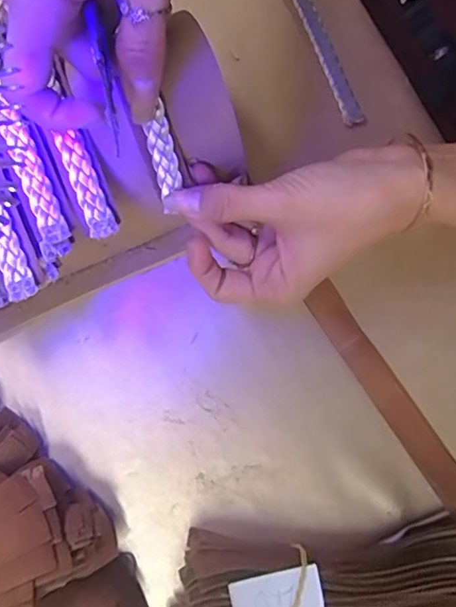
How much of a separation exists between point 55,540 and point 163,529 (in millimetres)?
73

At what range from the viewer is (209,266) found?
11.29 inches

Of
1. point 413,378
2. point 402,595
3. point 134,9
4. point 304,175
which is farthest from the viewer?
point 413,378

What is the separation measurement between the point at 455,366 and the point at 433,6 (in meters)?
0.243

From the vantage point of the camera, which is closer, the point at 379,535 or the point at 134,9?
the point at 134,9

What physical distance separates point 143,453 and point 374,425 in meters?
0.144

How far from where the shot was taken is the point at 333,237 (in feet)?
0.865

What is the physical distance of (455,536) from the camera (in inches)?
13.03

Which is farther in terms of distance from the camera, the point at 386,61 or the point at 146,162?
the point at 386,61

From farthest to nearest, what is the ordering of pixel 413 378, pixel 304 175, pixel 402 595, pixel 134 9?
pixel 413 378 → pixel 402 595 → pixel 304 175 → pixel 134 9

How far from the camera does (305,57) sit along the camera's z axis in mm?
370

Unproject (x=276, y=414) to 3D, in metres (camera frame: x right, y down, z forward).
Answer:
(0.030, 0.068, 0.347)

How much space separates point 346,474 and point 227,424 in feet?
0.253

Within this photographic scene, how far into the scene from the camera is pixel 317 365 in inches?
13.74

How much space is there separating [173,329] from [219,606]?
5.97 inches

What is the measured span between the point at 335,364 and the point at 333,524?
9.5cm

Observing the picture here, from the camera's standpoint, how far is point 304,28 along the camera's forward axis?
0.369 meters

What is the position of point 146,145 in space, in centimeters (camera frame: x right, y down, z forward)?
(-4.1, -7.9, 25.6)

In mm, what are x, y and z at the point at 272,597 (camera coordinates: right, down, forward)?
(23, 152, 302)

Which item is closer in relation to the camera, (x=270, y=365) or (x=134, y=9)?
(x=134, y=9)

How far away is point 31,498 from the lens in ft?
0.976

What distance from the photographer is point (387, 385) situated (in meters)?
0.351

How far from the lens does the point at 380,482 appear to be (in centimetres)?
34.4
